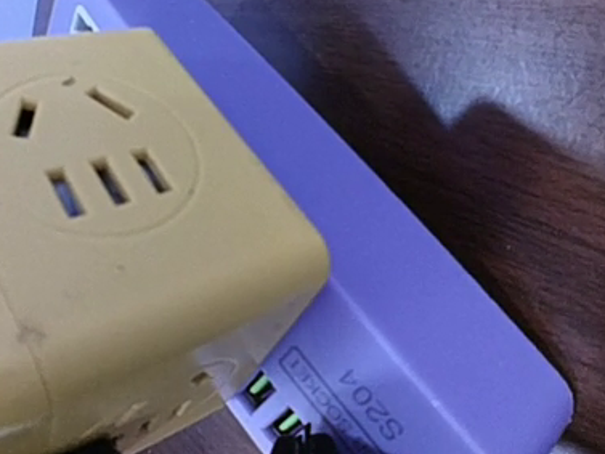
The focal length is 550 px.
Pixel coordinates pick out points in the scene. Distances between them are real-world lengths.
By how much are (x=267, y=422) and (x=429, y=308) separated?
42 millimetres

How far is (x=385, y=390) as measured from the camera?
83 millimetres

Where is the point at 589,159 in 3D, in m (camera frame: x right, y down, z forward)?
(0.054, -0.011, 0.091)

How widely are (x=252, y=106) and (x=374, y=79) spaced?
0.040 meters

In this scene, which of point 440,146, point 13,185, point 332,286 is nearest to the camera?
point 13,185

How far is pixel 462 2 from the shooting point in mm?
110

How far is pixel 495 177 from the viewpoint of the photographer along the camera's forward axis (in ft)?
0.353

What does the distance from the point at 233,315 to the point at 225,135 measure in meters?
0.030

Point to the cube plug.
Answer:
(45, 252)

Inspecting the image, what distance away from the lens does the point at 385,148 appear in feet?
0.428

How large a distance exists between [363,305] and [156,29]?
0.244 ft

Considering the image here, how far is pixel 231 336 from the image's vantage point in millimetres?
71

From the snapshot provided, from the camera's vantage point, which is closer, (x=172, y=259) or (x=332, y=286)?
(x=172, y=259)

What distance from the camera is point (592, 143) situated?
91 mm

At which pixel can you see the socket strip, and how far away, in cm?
(414, 332), 8.5 cm

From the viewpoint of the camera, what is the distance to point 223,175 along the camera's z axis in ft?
0.255

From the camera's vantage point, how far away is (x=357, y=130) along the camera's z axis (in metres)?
0.138

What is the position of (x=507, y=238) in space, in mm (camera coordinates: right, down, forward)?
(42, 3, 106)

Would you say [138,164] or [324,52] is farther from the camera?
[324,52]
